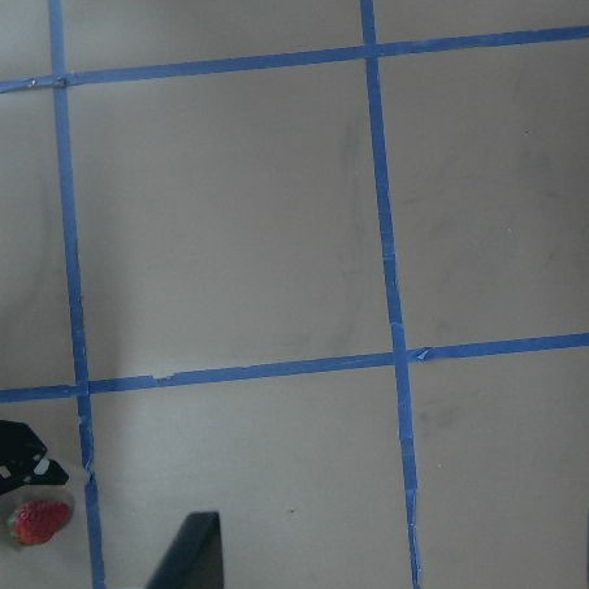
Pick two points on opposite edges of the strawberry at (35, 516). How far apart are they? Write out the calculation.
Physical size: about 2.9 cm
Opposite edges: (24, 505), (53, 533)
Size in pixels = sqrt((53 - 24)^2 + (533 - 505)^2) = 40 px
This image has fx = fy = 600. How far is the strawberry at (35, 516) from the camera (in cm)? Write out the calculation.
Depth = focal length * physical size / size in pixels = 600 * 2.9 / 40 = 43.5 cm
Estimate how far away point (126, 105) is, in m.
0.461
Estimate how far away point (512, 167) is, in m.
0.463
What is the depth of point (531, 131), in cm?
46.3
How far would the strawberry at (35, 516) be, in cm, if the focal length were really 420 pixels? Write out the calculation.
Depth = focal length * physical size / size in pixels = 420 * 2.9 / 40 = 30.4 cm
